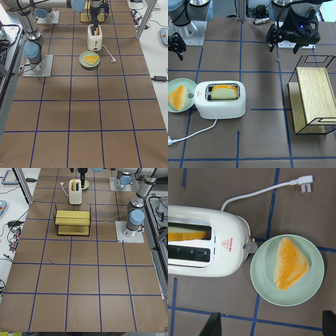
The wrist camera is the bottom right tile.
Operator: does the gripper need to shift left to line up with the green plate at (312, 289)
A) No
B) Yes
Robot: A)
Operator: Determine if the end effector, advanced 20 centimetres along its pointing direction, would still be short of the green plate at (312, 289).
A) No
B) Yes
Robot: B)
